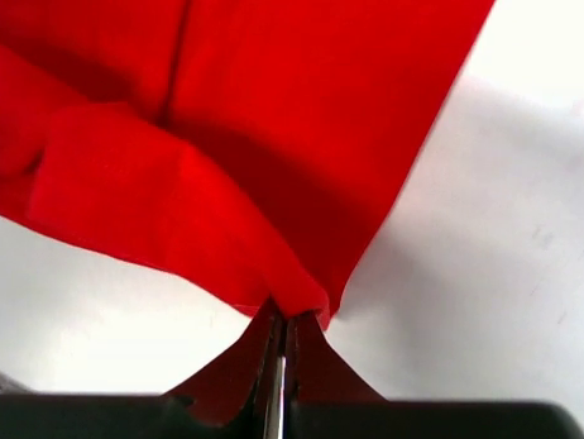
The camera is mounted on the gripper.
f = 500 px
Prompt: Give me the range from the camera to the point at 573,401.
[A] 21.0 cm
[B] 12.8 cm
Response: A

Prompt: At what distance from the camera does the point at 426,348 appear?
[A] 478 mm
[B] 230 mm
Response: B

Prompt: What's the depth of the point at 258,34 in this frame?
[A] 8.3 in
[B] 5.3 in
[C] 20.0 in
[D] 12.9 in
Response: A

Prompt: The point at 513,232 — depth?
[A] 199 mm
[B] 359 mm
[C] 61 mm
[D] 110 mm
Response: A

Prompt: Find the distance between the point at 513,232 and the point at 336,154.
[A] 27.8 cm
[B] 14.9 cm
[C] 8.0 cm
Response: C

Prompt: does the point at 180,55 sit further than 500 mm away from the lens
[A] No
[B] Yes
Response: A

